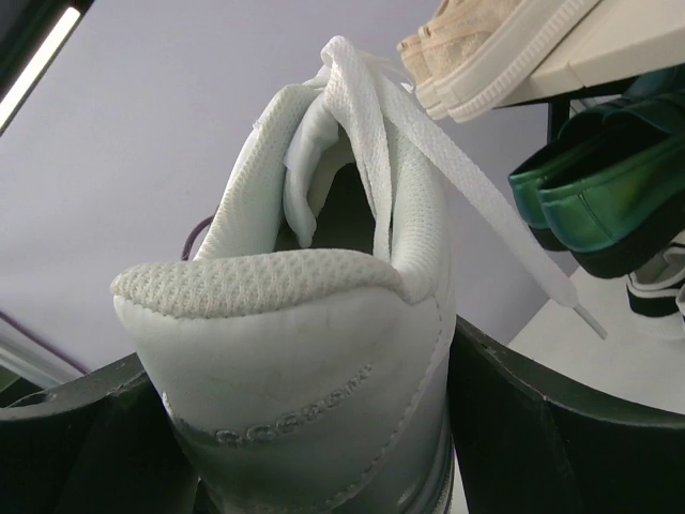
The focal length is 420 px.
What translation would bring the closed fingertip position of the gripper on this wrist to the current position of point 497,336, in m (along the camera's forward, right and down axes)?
(0.708, 0.321, 0.136)

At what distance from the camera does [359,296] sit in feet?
0.265

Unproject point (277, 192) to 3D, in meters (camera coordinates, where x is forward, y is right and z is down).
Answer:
(0.120, -0.018, -0.020)

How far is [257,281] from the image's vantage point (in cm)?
7.8

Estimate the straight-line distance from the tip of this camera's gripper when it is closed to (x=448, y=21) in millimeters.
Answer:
289

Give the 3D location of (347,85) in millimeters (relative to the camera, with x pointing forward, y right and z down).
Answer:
(119, 1, -50)

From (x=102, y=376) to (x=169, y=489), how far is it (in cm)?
3.1

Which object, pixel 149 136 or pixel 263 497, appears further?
pixel 149 136

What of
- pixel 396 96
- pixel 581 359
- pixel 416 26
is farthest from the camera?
pixel 416 26

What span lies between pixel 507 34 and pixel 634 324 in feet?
1.637

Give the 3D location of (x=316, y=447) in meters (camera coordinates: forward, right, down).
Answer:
(0.088, -0.005, 0.039)

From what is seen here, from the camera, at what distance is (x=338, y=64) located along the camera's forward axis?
12.1 cm

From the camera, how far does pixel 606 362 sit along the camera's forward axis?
2.005ft

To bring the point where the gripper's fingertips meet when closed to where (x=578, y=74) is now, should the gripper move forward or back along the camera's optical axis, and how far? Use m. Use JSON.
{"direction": "forward", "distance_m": 0.140}

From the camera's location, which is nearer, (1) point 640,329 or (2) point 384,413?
(2) point 384,413

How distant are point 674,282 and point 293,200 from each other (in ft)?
1.804

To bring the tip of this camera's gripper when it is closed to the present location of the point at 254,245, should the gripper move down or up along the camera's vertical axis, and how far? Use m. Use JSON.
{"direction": "up", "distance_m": 0.024}

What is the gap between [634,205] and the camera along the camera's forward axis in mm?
365

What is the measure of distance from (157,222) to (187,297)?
71.9cm

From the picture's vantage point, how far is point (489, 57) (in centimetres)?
32.9

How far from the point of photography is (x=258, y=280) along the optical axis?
0.078 meters

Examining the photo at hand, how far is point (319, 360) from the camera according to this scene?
0.261 feet

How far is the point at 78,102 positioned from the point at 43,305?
1.179 ft

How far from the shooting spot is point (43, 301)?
737 millimetres

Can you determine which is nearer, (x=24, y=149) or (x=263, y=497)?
(x=263, y=497)

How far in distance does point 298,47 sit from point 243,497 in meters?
0.722

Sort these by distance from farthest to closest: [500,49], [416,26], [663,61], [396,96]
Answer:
[416,26], [500,49], [663,61], [396,96]
